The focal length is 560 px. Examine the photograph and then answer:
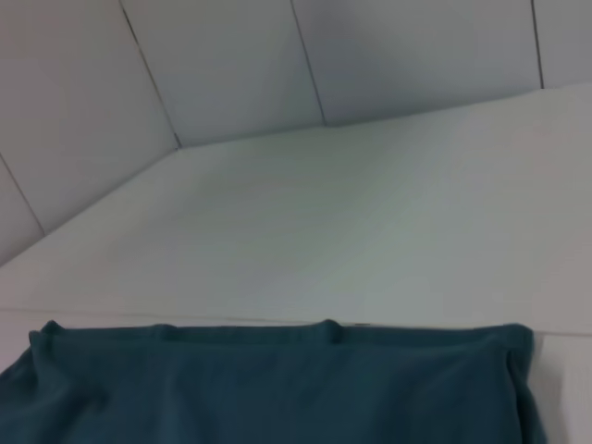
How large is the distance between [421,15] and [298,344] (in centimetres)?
64.4

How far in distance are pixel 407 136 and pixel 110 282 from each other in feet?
1.651

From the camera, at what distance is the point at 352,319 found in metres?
0.503

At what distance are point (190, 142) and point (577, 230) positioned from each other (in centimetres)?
92.6

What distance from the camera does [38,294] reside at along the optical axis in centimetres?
78.5

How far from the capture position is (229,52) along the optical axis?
43.36 inches

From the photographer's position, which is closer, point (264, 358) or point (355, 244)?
point (264, 358)

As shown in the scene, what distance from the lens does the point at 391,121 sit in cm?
100.1

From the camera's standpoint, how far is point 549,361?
15.33 inches

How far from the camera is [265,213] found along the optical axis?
0.798 meters

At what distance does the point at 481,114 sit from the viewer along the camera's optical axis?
2.927 feet

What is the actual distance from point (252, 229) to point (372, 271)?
0.238 m

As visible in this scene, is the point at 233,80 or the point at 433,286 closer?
the point at 433,286

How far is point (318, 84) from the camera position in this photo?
1056mm

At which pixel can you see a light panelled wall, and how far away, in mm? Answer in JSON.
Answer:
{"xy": [231, 65], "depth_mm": 1115}

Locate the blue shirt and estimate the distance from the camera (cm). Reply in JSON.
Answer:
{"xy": [277, 388], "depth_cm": 44.8}

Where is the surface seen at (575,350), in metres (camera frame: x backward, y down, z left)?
(-0.392, 0.087, -0.190)

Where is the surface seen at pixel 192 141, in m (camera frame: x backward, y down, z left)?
(-1.270, -0.186, 0.245)

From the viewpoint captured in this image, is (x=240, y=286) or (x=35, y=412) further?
(x=240, y=286)
